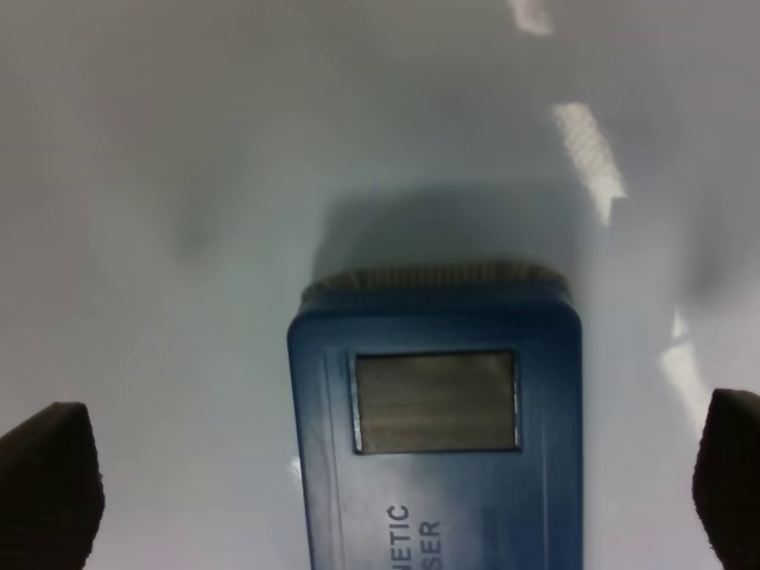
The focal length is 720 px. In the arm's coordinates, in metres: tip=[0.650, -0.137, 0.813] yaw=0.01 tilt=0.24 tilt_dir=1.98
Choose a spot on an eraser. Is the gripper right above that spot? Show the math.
Eraser: pixel (438, 416)
Going straight down, the gripper lands at: (401, 420)
Gap right in the picture ≈ 0.007 m
Gap up in the picture ≈ 0.001 m
Picture right, in the arm's axes = (cos(yaw), sin(yaw)) = (cos(0.01), sin(0.01)) = (1.000, 0.010)
Picture up, in the arm's axes = (-sin(yaw), cos(yaw)) = (-0.010, 1.000)
Move = gap right · picture right + gap up · picture up = 0.007 · (1.000, 0.010) + 0.001 · (-0.010, 1.000) = (0.007, 0.001) m
Target = tip + move = (0.650, -0.137) + (0.007, 0.001) = (0.657, -0.136) m
Distance to move = √(0.007² + 0.001²) = 0.007 m
Lined up (within 0.02 m)? 0.007 < 0.02, so yes
